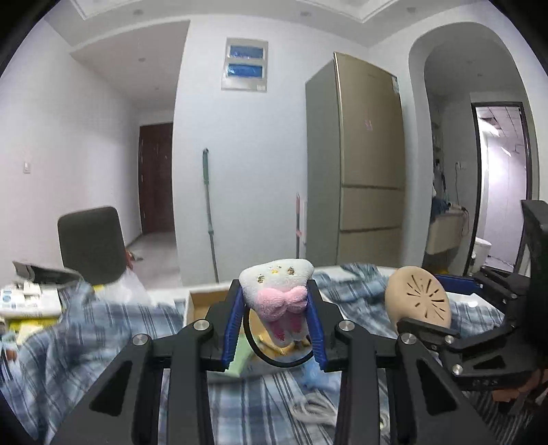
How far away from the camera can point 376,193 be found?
44.10 inches

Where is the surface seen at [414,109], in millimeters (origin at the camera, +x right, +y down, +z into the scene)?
(1089, -945, 1156)

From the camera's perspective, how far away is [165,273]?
2.18 meters

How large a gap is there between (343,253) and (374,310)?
0.80 meters

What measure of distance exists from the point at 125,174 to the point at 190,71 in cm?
253.4

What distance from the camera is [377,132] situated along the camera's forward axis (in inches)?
40.57

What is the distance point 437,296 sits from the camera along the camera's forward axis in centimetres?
15.0

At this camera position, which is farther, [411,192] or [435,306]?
[411,192]

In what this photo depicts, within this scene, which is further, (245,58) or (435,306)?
(245,58)

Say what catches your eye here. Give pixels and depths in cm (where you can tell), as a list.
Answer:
- fridge [363, 154]: 104.0 cm
- plaid cloth [103, 342]
- dark chair [91, 245]
- mop [209, 212]: 136.2 cm
- small white plush toy [277, 286]: 10.4 cm

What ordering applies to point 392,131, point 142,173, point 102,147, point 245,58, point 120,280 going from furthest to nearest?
point 142,173 > point 102,147 > point 245,58 > point 392,131 > point 120,280

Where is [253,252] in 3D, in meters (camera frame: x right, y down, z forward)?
(-0.147, 0.153, 1.525)

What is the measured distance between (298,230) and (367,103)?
0.89 metres

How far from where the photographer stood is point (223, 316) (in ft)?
0.26

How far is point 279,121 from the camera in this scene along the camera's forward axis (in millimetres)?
1363

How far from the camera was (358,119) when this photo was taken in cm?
98.4

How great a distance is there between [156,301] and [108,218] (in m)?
0.68

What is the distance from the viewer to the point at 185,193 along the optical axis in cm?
130.6
